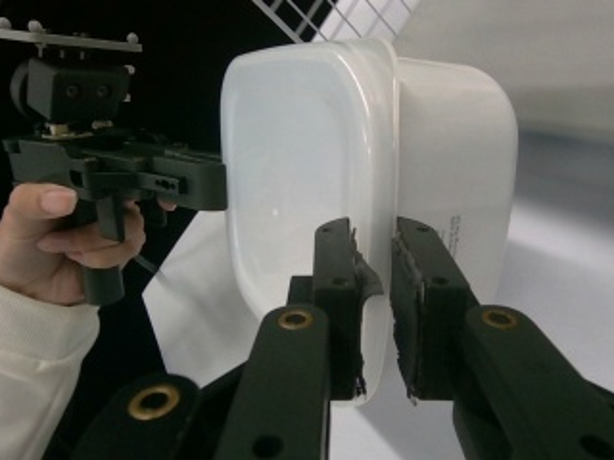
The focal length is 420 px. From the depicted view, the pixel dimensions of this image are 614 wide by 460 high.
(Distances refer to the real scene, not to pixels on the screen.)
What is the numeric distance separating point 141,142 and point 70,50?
0.057 meters

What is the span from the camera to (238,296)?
0.381 metres

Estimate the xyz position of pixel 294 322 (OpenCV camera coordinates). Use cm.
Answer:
(-0.2, 1.5, 6.9)

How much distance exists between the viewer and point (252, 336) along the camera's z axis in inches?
13.27

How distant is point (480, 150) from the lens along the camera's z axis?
0.450 feet

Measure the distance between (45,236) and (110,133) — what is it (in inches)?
2.75

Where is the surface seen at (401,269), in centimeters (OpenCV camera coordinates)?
(2.1, 0.9, 9.1)

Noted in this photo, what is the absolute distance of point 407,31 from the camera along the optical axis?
350 millimetres

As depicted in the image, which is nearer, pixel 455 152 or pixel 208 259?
pixel 455 152

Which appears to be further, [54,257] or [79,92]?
[54,257]

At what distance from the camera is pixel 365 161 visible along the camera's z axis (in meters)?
0.107

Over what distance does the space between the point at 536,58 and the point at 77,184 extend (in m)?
0.259

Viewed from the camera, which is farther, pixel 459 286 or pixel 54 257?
pixel 54 257

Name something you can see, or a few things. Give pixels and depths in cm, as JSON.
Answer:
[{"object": "container", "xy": [315, 163], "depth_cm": 15.5}]

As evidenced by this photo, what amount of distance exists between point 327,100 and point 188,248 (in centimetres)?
41.2

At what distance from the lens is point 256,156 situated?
7.51 inches

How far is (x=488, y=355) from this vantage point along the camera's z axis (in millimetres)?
60

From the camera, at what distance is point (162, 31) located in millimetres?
969
